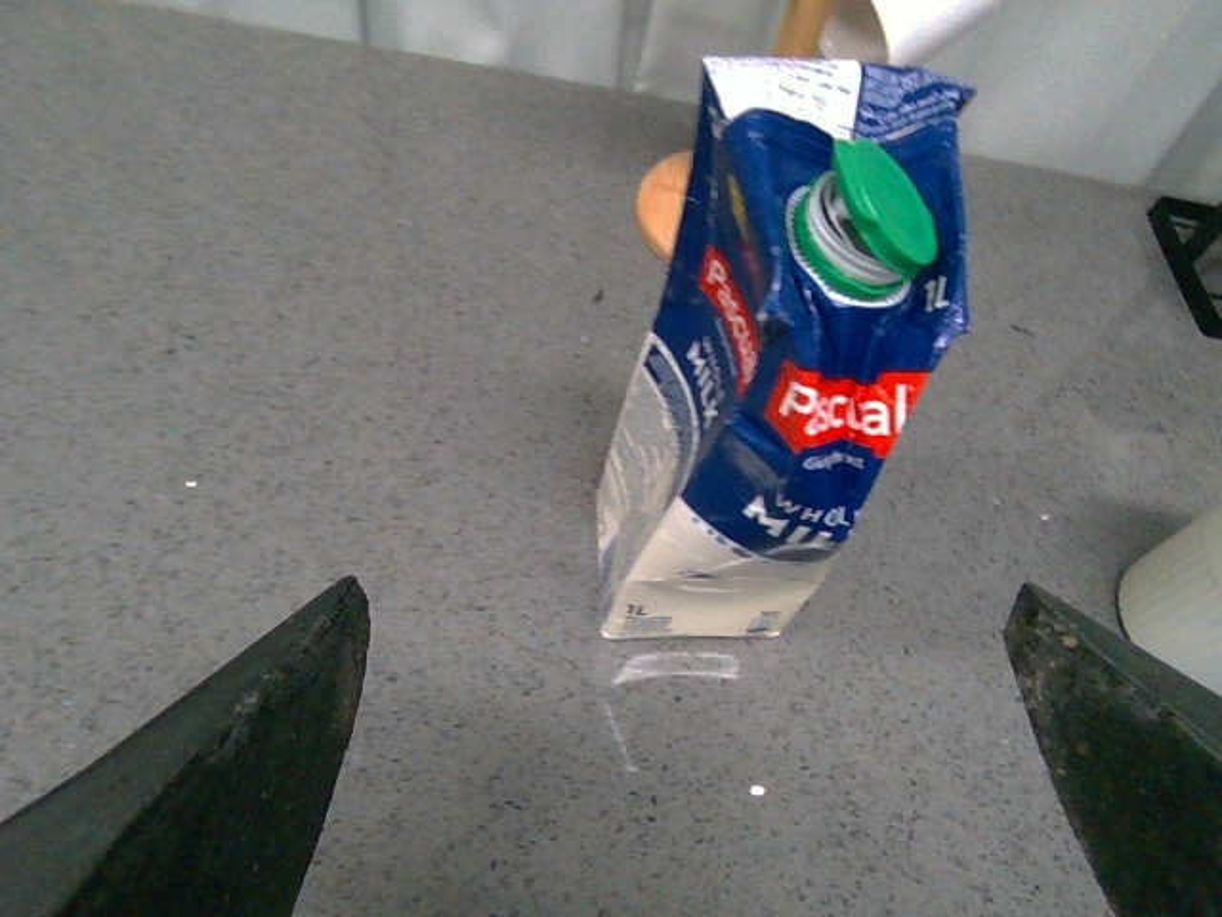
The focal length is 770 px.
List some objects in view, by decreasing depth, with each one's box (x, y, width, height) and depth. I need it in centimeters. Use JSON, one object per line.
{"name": "black plastic object", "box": [1148, 197, 74, 141], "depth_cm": 53.2}
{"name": "wooden paper towel holder", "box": [636, 0, 196, 262], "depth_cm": 46.4}
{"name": "white cylindrical object", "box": [1117, 510, 105, 183], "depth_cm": 31.6}
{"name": "blue milk carton", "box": [598, 57, 374, 581], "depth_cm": 16.5}

